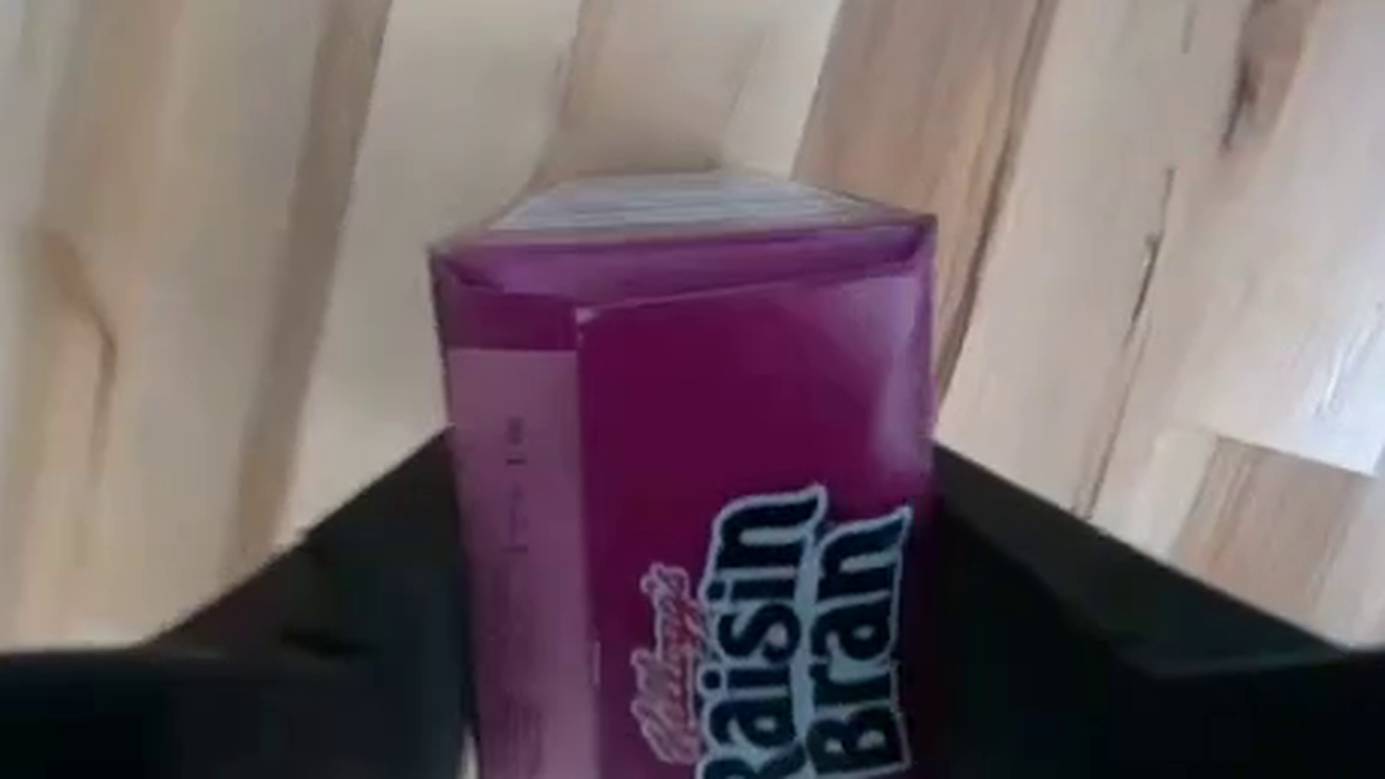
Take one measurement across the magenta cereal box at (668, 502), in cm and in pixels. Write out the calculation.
Actual size ≈ 3.7 cm
Edges: (460, 502), (927, 502)
Size in pixels = 927 − 460 = 467 px
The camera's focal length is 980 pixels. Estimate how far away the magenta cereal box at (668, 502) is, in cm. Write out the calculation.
Depth = focal length × actual size ÷ size in pixels = 980 × 3.7 ÷ 467 = 7.8 cm
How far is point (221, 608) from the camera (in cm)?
6.5
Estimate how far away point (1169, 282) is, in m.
0.198
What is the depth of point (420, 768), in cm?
6.9
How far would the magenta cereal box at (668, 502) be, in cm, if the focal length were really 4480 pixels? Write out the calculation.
Depth = focal length × actual size ÷ size in pixels = 4480 × 3.7 ÷ 467 = 35.5 cm
